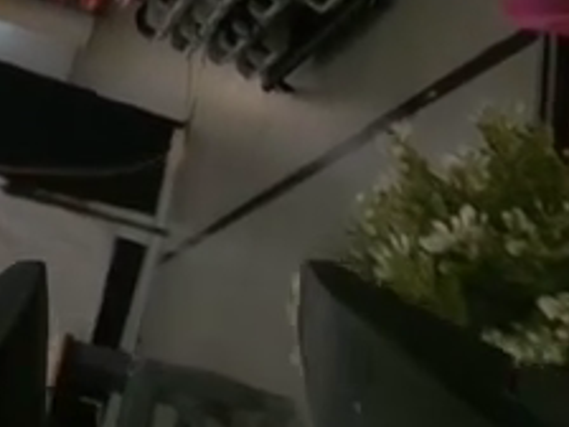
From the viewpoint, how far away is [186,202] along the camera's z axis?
15.953 feet

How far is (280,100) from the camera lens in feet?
12.696

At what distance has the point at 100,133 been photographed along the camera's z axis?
5.185 meters

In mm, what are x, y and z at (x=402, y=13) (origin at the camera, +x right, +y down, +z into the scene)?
(398, -702, 2997)

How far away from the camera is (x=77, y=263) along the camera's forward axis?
4.930 m

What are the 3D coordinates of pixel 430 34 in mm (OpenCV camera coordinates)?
(451, -577, 2760)

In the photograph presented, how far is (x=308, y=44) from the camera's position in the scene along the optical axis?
11.022ft

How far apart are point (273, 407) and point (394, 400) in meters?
2.863

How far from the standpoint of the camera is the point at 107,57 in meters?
5.272

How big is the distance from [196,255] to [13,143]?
59.20 inches

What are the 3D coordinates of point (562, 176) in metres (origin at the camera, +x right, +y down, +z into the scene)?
(0.101, -0.015, 0.338)

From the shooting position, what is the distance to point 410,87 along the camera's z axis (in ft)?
9.117

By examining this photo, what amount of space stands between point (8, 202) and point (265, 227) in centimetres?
203.6

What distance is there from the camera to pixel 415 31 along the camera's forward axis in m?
2.879

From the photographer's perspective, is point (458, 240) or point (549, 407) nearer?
point (549, 407)

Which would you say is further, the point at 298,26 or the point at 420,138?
the point at 298,26

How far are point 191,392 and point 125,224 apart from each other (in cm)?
245.1

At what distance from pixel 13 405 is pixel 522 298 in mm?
249

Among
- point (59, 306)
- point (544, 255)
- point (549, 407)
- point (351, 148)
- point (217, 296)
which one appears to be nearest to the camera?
point (549, 407)

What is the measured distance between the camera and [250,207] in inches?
151.71

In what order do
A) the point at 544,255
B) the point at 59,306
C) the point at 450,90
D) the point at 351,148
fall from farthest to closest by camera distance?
1. the point at 59,306
2. the point at 351,148
3. the point at 450,90
4. the point at 544,255

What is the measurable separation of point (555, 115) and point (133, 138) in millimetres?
4813

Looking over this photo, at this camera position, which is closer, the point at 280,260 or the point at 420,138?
the point at 420,138
